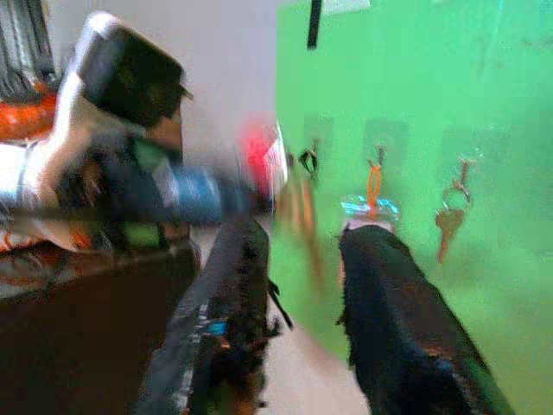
What's the camera depth reading for the spot at (35, 189) (cm)? Round it. Don't use digits.
Sixteen centimetres.

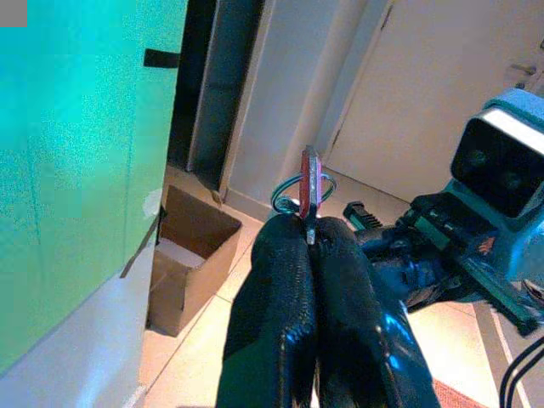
What's the camera depth reading for the spot at (9, 196) (cm)? Round it. Don't use digits.
Twenty-four centimetres.

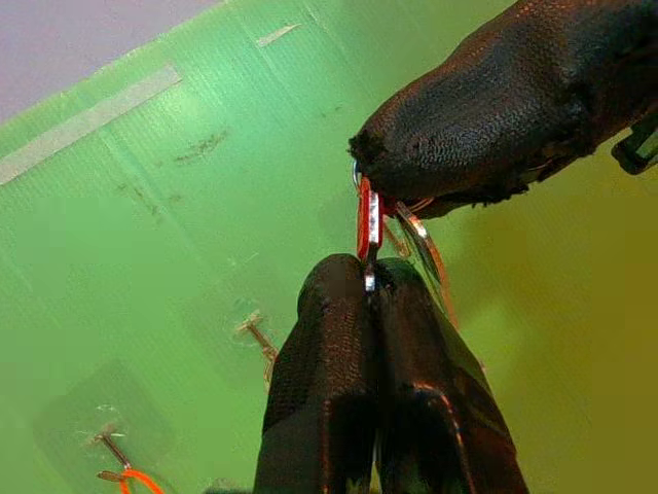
What's the camera depth reading for the spot at (150, 39) (cm)? Round it. Don't use digits.
Twenty centimetres.

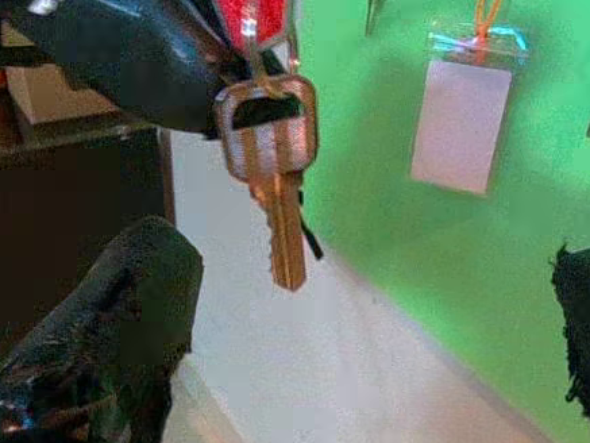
What's the camera depth reading for the spot at (43, 4) (cm)? Round it. Don't use digits.
Twelve centimetres.

